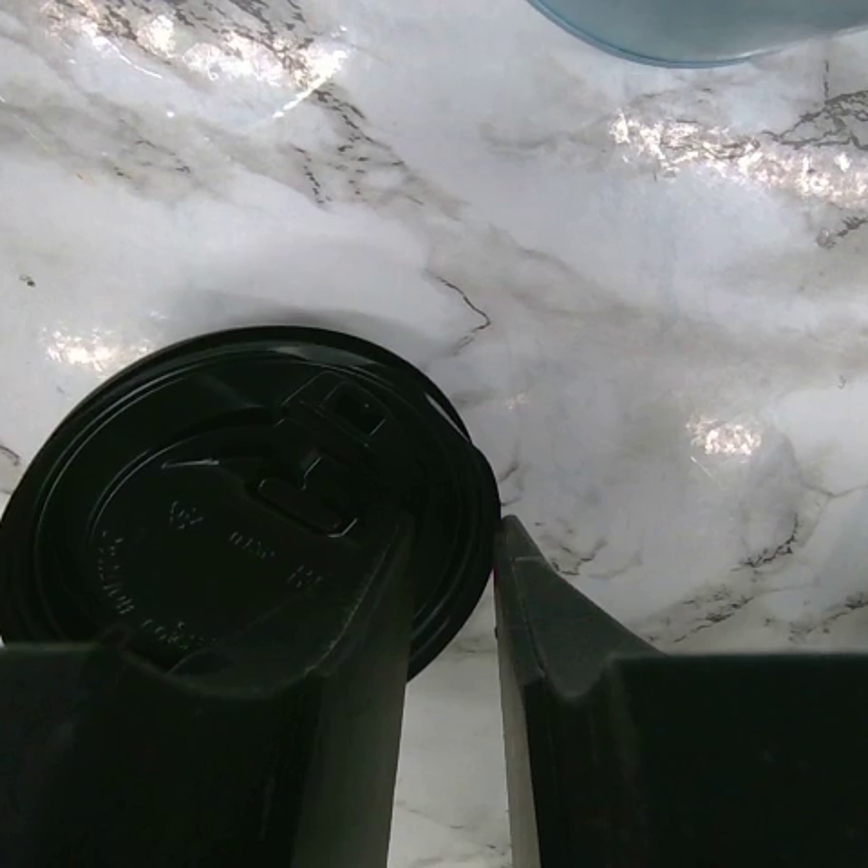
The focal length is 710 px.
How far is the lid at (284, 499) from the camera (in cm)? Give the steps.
Physical size ≈ 9.8 cm
Endpoints: (16, 489), (498, 507)
Size in pixels = √((498 − 16)² + (507 − 489)²) = 482 px
Depth = focal length × physical size ÷ size in pixels = 710 × 9.8 ÷ 482 = 14.4 cm
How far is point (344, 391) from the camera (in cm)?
14.6
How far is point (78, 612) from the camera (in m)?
0.147
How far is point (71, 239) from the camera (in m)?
0.138
